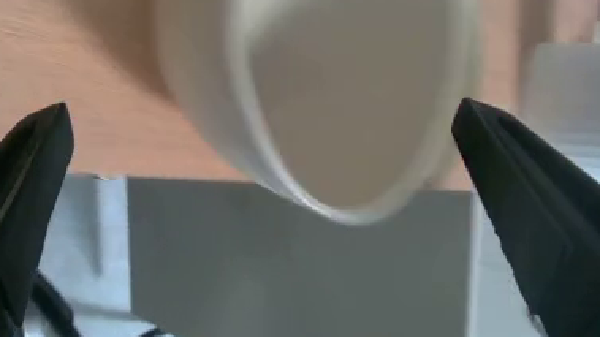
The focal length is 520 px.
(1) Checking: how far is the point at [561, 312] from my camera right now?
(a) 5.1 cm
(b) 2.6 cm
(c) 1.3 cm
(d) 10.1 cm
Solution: d
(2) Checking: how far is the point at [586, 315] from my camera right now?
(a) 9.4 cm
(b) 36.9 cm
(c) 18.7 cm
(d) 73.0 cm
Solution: a
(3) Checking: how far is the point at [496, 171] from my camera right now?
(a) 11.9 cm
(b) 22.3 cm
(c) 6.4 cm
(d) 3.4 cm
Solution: a
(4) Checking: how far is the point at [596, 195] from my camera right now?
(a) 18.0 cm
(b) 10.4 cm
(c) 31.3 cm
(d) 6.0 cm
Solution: b
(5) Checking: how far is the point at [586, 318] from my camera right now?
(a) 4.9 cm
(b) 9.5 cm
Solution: b
